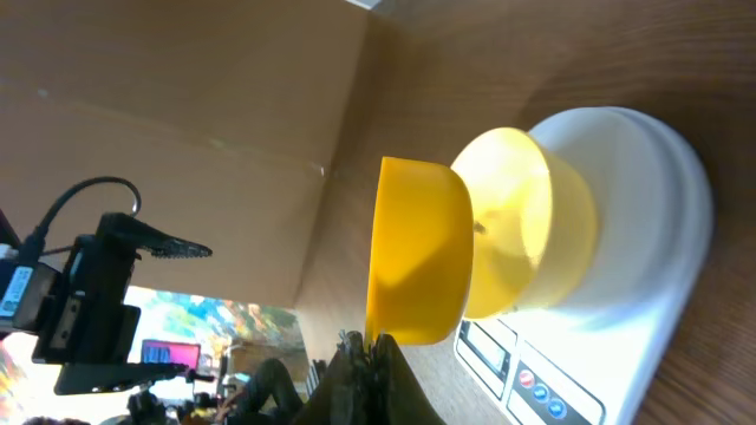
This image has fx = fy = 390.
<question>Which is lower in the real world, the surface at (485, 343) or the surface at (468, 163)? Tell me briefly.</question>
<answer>It's the surface at (485, 343).</answer>
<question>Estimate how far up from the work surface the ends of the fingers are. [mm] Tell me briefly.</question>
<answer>I'd estimate 190 mm.</answer>
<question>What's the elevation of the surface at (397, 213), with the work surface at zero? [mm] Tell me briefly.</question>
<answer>Its height is 185 mm.</answer>
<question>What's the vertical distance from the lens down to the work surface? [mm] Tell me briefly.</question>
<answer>The camera is at 231 mm.</answer>
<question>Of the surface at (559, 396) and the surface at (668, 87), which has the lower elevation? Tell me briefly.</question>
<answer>The surface at (668, 87) is lower.</answer>
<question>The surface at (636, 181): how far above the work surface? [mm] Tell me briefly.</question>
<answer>It's 40 mm up.</answer>
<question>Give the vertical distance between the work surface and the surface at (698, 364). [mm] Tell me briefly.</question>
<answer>Its height is 0 mm.</answer>
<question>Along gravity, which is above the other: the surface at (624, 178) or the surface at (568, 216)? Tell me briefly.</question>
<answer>It's the surface at (568, 216).</answer>
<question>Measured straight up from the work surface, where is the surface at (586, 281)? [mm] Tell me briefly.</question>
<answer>It's 43 mm up.</answer>
